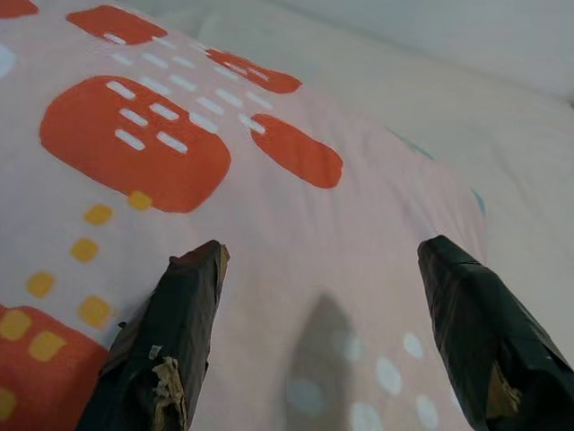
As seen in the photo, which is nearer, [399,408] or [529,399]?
[529,399]

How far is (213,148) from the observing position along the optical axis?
0.156m

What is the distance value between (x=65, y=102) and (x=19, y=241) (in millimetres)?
66

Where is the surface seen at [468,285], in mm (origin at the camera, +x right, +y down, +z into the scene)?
(40, 16, 79)

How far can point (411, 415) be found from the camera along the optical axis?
0.406ft

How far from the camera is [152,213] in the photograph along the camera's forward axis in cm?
13.1

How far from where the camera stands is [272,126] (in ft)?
0.644

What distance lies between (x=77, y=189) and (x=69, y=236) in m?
0.018

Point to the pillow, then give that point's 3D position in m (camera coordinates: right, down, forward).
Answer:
[178, 162], at (-0.043, -0.020, 0.146)

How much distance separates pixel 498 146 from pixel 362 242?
567mm

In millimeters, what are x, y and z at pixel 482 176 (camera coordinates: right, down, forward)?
(281, -51, 517)

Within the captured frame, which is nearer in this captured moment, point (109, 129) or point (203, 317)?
point (203, 317)

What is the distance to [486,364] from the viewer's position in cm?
7.1

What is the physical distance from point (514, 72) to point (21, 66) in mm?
1040

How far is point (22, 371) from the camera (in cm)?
8.8

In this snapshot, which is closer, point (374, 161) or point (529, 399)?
point (529, 399)

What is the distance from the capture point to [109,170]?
5.04 inches

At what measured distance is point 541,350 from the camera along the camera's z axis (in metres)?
0.063
